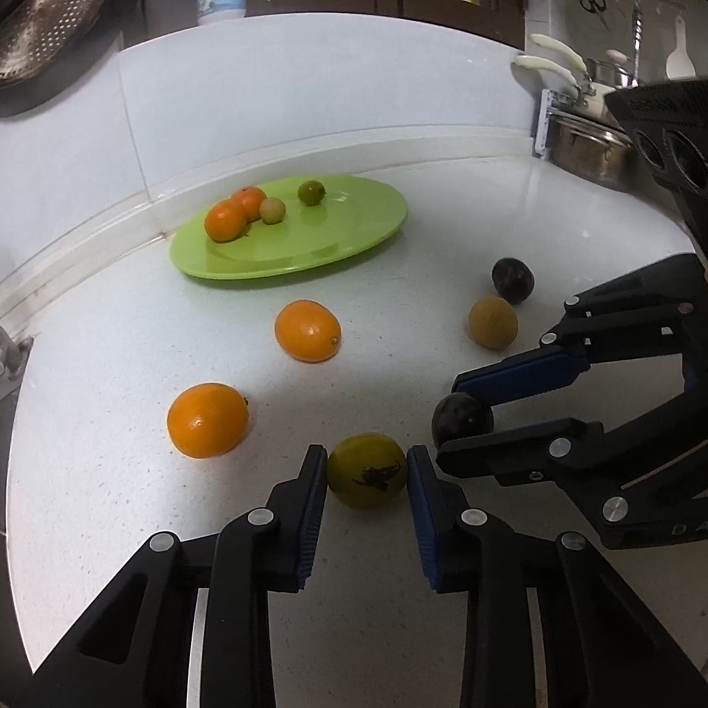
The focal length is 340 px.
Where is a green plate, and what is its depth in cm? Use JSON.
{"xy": [359, 212], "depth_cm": 28.8}
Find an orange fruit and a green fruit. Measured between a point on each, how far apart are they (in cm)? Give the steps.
Orange fruit: pixel (208, 416), depth ≈ 12.5 cm
Green fruit: pixel (368, 465), depth ≈ 10.7 cm
Difference in the image plane ≈ 6.6 cm
Depth difference = 12.5 − 10.7 = 1.8 cm
Distance = √(difference in the image plane² + depth difference²) = √(6.6² + 1.8²) = 6.8 cm
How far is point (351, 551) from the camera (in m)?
0.11
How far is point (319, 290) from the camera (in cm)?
22.0
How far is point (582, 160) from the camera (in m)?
0.45
